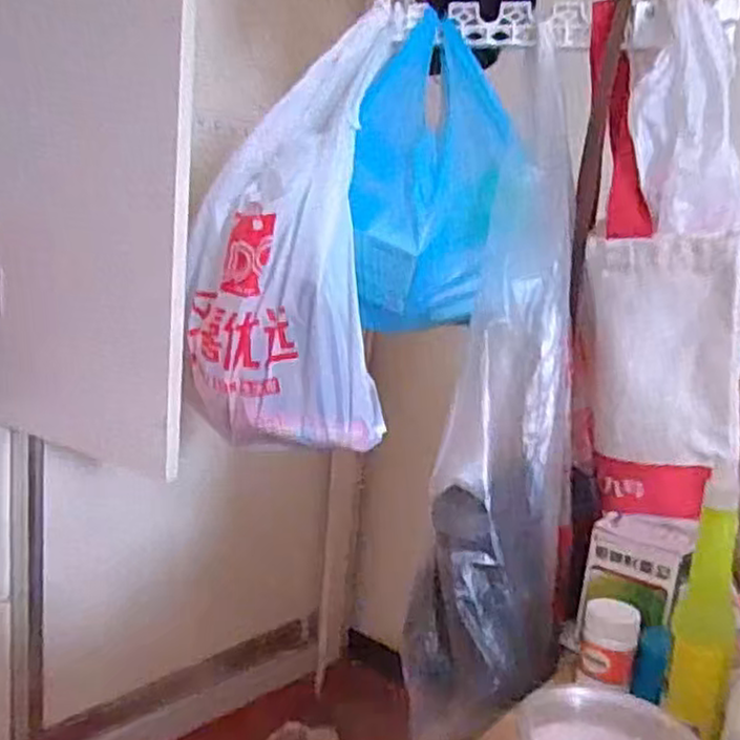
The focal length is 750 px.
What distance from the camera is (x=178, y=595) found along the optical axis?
122.6 centimetres

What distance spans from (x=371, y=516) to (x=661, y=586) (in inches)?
36.15

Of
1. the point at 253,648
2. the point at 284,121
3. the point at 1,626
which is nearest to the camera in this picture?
the point at 284,121

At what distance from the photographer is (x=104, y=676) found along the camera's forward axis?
1.126 metres

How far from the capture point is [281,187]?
68.2 cm

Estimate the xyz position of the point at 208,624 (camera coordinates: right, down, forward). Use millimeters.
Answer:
(-281, 442, 1285)

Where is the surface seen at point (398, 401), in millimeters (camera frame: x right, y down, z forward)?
(57, 64, 1506)

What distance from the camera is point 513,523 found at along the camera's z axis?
0.650m

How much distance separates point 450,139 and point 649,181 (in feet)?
0.614

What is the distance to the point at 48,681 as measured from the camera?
103.0 centimetres

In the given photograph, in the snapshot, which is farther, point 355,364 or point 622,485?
point 622,485

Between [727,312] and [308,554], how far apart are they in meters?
0.966

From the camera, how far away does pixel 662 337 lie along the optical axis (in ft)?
2.309

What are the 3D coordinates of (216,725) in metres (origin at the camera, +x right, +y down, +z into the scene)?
(-0.275, 0.640, 1.321)

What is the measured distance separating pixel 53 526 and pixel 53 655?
20.0cm

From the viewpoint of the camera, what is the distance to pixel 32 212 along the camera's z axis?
3.101 feet

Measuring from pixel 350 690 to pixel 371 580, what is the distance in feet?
0.728

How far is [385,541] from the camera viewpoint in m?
1.537

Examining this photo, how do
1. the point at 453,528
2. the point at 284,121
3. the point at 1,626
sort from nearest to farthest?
the point at 453,528, the point at 284,121, the point at 1,626

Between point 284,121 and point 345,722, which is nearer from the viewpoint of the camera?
point 284,121

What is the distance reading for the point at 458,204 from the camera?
69.7 centimetres

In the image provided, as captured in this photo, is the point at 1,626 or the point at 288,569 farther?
the point at 288,569

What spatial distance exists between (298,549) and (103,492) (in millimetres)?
477
